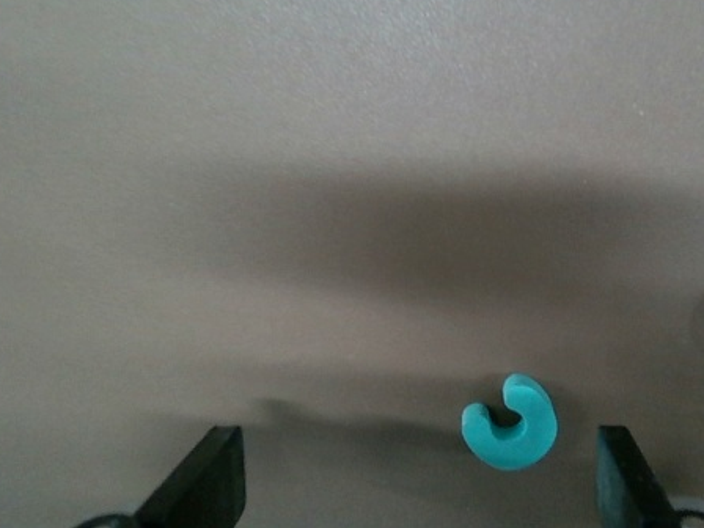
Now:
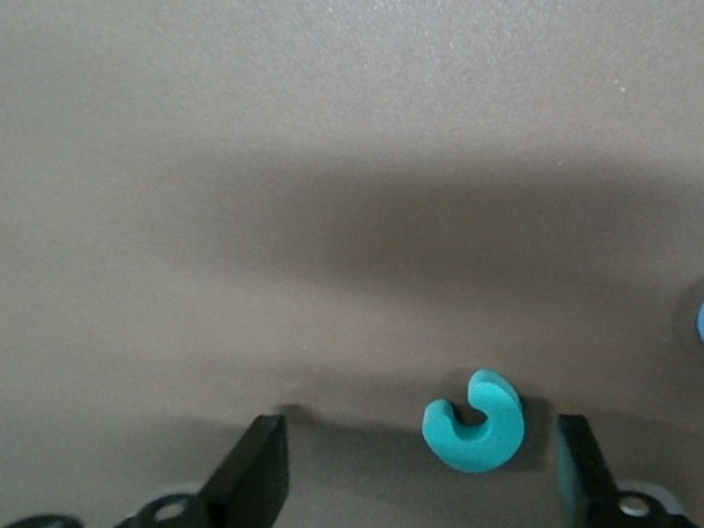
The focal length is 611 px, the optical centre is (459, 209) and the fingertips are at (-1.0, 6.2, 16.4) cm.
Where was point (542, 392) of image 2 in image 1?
[570, 391]
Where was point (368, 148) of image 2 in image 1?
[407, 170]
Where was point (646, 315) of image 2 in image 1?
[666, 318]
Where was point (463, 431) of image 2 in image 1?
[499, 431]
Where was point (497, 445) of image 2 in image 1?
[532, 444]
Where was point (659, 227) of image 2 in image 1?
[676, 237]
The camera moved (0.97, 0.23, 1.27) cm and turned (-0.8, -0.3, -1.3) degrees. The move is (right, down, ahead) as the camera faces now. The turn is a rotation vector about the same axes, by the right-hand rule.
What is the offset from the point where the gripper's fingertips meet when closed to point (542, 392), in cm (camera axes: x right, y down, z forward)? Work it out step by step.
Match in image 1: (570, 391)
Lens distortion: small
Without the rotation = (570, 391) rotated by (0.8, 0.3, 1.3) degrees = (569, 384)
Parallax in x = 569 - 542 = 27 px
Pixels from centre = 569 - 459 = 110 px
Depth = (focal length * move right - pixels from centre * move ahead) / parallax = (611 * 0.97 - 110 * 1.27) / 27 = (592.67 - 139.7) / 27 = 452.97 / 27 = 16.8 cm
Right of the camera = (x - centre x) * depth / focal length = (542 - 459) * 16.8 / 611 = 2.3 cm
Down from the camera = (y - centre y) * depth / focal length = (392 - 209) * 16.8 / 611 = 5.0 cm
From the fingertips = (right, down, depth) - fingertips = (2.3, 5.0, 16.8) - (-1.0, 6.2, 16.4) = (3.3, -1.2, 0.4) cm
Between the fingers? maybe
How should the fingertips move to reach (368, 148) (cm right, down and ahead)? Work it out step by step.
Match in image 1: (407, 170)
Lens distortion: small
Without the rotation = (407, 170) rotated by (0.8, 0.3, 1.3) degrees = (411, 160)
Parallax in x = 411 - 368 = 43 px
Pixels from centre = 411 - 459 = -48 px
Depth = (focal length * move right - pixels from centre * move ahead) / parallax = (611 * 0.97 - (-48) * 1.27) / 43 = (592.67 - (-60.96)) / 43 = 653.63 / 43 = 15.2 cm
Right of the camera = (x - centre x) * depth / focal length = (368 - 459) * 15.2 / 611 = -2.3 cm
Down from the camera = (y - centre y) * depth / focal length = (148 - 209) * 15.2 / 611 = -1.5 cm
From the fingertips = (right, down, depth) - fingertips = (-2.3, -1.5, 15.2) - (-1.0, 6.2, 16.4) = (-1.3, -7.7, -1.2) cm
Between the fingers? no
